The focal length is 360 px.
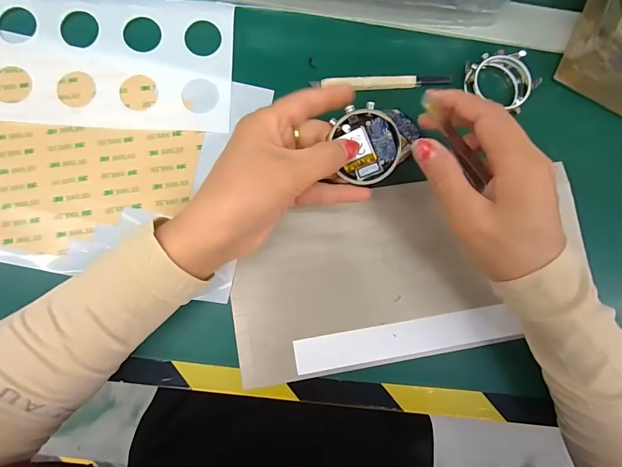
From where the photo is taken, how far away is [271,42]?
33.1cm

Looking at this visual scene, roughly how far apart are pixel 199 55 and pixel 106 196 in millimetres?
131

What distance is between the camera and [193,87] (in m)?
0.277

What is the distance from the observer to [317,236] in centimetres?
27.7

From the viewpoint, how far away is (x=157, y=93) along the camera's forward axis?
27.3 cm

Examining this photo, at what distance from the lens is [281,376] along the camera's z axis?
0.256 m

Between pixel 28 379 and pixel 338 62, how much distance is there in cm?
33.8

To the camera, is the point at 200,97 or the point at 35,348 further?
the point at 200,97

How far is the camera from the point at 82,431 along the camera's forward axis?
0.931 m

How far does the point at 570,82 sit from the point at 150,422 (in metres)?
0.519

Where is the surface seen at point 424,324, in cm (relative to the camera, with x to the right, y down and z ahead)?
(8.4, 6.7, 27.1)

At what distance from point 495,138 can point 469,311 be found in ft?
0.434

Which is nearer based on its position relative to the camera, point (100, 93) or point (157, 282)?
point (157, 282)

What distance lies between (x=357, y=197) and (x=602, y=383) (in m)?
0.175

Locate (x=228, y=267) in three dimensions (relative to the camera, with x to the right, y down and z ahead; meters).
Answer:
(-0.059, 0.024, 0.256)

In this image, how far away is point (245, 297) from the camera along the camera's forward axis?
0.859ft

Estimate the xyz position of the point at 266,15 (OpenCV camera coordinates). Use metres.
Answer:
(-0.040, -0.196, 0.321)

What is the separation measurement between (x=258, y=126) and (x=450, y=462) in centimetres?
119.6

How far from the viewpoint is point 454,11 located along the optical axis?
0.304 meters

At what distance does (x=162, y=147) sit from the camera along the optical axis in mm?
269

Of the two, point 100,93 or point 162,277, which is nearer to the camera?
point 162,277
